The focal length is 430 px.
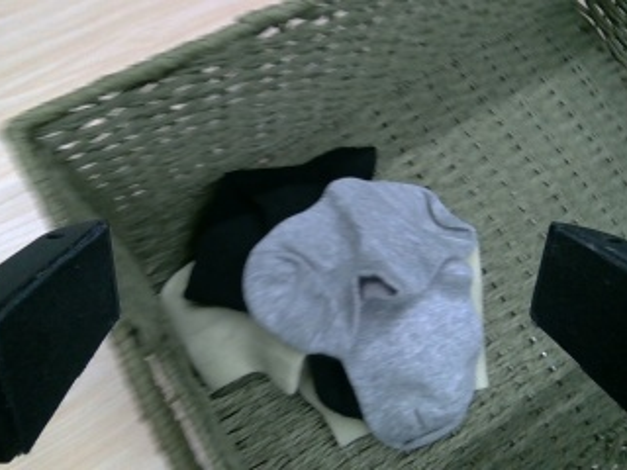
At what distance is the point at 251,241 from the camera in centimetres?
22.7

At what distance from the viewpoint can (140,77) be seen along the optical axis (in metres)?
0.157

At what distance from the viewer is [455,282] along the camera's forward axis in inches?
8.25

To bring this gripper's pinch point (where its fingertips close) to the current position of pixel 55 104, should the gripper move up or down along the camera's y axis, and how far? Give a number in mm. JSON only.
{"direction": "up", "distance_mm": 49}

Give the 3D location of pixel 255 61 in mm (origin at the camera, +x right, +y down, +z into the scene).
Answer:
(-26, -77, 187)

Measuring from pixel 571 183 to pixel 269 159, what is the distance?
0.205 metres

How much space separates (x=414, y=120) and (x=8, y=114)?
0.888 feet

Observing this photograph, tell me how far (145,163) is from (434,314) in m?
0.159

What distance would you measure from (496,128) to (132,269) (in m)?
0.254

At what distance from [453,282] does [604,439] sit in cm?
14.2

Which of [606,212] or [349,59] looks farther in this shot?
[606,212]

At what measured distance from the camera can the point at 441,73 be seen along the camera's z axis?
308mm

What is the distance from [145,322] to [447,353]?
0.454 ft

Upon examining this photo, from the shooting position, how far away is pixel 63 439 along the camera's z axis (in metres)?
0.224

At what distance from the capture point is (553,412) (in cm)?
25.1

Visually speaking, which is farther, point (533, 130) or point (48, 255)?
point (533, 130)

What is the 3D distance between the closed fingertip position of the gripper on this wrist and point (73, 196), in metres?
0.111

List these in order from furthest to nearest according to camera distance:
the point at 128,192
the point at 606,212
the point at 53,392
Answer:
the point at 606,212 → the point at 128,192 → the point at 53,392

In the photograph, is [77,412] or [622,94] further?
[622,94]

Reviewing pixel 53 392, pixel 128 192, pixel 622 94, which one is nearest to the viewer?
pixel 53 392

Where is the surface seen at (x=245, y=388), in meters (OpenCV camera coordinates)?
(-0.038, 0.086, 0.236)

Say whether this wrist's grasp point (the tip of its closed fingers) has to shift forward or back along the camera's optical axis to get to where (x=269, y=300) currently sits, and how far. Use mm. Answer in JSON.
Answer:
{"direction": "forward", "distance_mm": 93}

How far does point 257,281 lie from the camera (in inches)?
8.19

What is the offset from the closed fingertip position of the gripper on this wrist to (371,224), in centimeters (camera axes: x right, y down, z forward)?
(2.4, -0.8, 10.7)

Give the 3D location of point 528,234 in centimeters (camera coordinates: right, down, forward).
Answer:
(13.9, -0.1, 28.1)

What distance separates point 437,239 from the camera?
0.210m

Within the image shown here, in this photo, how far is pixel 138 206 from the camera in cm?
23.7
